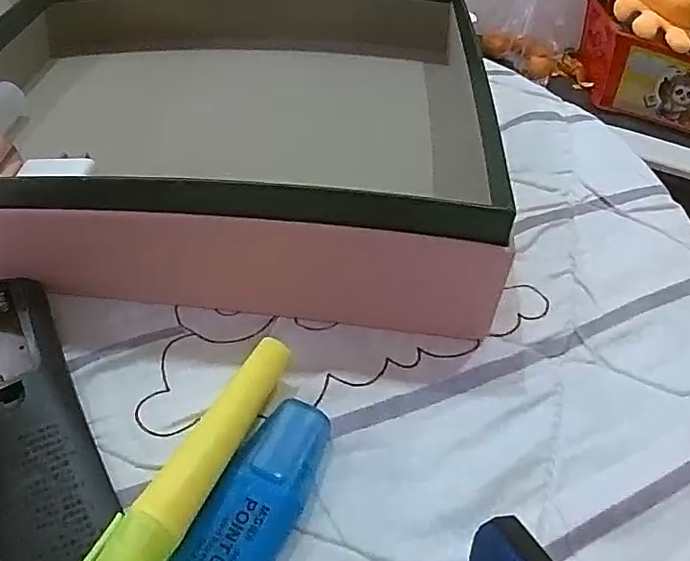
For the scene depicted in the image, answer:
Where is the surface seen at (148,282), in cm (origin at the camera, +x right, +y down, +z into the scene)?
(-7.2, 0.0, 21.1)

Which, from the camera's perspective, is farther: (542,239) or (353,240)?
(542,239)

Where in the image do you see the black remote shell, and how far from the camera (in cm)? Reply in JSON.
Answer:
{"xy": [31, 465], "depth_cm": 15.8}

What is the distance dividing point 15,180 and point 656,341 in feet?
0.825

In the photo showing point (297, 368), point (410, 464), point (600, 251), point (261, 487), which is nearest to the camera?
point (261, 487)

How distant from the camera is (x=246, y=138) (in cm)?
29.0

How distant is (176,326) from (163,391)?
28 mm

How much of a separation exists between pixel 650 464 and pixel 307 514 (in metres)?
0.121

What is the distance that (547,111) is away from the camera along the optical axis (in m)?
0.329

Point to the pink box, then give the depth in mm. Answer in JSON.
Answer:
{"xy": [193, 255], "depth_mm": 199}

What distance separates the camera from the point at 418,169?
0.278 metres

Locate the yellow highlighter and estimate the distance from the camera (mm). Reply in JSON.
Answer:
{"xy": [193, 475], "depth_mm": 146}

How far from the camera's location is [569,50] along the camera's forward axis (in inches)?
42.44

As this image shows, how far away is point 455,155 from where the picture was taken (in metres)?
0.280

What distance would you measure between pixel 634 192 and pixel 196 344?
0.757ft

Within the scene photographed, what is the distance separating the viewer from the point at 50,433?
0.166m

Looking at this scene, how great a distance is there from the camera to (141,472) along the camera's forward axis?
0.172 m

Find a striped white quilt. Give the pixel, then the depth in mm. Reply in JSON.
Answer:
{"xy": [567, 465], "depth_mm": 180}

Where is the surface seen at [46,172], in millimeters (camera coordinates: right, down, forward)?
(-128, -51, 233)

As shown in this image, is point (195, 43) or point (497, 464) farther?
point (195, 43)

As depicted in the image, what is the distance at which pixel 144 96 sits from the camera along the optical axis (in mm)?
320
